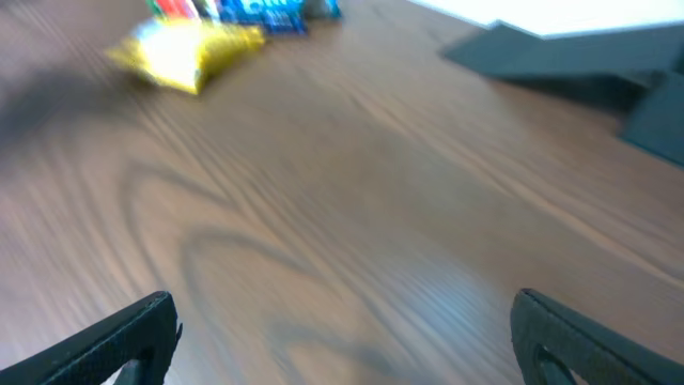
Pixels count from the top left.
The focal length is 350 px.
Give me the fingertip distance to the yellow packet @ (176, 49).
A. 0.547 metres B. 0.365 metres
B
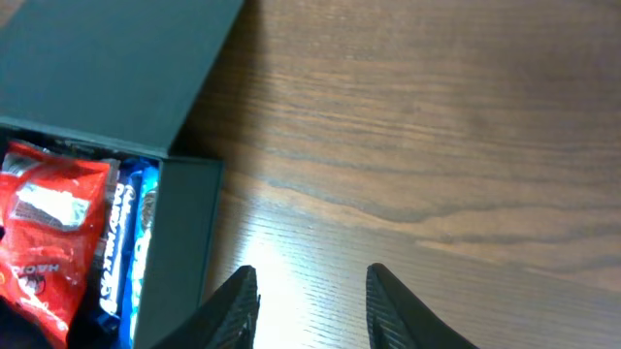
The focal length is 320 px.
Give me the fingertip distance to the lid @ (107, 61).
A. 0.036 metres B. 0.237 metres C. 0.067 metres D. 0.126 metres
B
